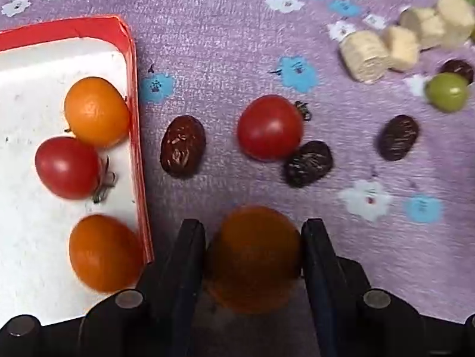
To be horizontally centred in the photo, the green grape would need to move left.
In the frame, the green grape relative to the red tomato at (268, 126) is on the right.
